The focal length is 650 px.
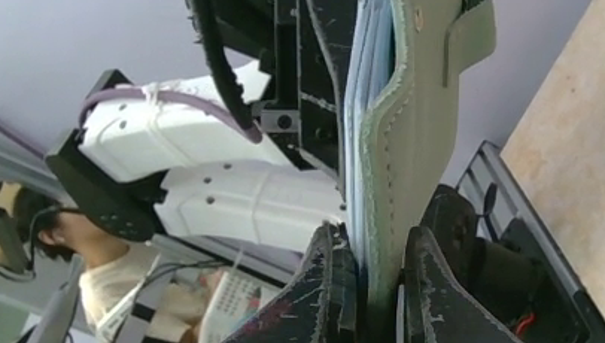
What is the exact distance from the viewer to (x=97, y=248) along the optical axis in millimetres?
839

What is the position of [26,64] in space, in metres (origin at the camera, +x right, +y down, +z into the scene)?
(-0.326, -0.129, 0.822)

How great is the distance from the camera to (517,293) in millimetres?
524

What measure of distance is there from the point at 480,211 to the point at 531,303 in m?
0.228

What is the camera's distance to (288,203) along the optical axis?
0.528m

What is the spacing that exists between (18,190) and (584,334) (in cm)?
69.4

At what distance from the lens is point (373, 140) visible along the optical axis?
11.8 centimetres

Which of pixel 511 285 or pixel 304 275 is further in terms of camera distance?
pixel 511 285

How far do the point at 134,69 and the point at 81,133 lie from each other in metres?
0.312

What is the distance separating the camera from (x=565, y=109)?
2.105 feet

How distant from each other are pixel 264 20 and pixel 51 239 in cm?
62.0

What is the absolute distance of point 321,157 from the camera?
25.3 centimetres

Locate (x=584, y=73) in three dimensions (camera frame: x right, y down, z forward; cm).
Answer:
(29.2, -10.1, 63.1)

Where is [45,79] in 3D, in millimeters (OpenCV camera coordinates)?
(-306, -112, 827)

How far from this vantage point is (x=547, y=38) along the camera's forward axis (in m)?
0.761

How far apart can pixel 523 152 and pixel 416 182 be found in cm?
60.5

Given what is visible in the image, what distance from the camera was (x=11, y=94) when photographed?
839 mm

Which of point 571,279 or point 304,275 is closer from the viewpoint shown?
point 304,275

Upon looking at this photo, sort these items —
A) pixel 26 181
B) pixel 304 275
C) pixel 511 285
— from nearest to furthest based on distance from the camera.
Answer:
pixel 304 275, pixel 511 285, pixel 26 181

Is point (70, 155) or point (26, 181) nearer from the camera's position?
point (70, 155)

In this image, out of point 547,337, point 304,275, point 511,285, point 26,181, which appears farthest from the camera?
point 26,181

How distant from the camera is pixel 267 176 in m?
0.539

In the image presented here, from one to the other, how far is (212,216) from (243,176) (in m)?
0.043
